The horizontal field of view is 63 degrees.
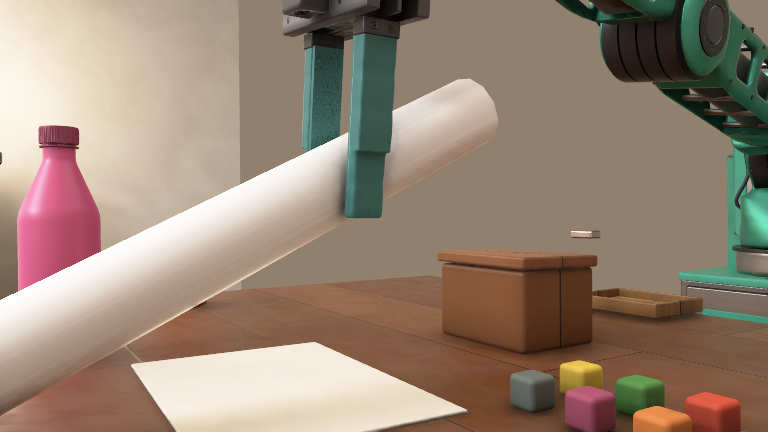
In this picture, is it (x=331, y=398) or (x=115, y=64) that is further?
(x=115, y=64)

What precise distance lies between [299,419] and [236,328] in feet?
1.169

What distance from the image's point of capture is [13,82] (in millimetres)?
3368

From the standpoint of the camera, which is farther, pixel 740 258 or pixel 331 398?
pixel 740 258

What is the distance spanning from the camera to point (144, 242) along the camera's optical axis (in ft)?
1.204

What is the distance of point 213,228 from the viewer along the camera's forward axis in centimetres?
37.8

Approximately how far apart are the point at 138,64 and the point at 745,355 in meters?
3.740

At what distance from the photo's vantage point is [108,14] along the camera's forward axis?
11.868 feet

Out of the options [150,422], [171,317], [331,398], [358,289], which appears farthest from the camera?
[358,289]

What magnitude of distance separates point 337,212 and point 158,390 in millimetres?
204

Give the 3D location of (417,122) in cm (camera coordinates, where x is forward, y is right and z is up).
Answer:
(45.2, 2.4, 6.8)

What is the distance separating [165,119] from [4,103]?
83.4cm

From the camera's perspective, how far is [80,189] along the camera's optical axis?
1.918 ft

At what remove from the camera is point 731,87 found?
2.265 feet

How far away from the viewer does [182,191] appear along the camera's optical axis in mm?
3843

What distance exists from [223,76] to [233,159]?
52.8 cm

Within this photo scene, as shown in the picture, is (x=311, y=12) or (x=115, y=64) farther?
(x=115, y=64)

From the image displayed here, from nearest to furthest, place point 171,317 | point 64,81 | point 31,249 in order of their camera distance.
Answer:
point 171,317
point 31,249
point 64,81

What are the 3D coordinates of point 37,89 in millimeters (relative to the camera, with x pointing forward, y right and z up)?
(3429, -1898, 693)

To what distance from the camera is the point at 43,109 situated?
11.300 feet

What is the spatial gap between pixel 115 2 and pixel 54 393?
12.081 feet

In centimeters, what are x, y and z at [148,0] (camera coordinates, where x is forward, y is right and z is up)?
(373.4, -140.5, 128.6)

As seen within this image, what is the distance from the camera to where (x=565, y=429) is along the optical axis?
0.395 m
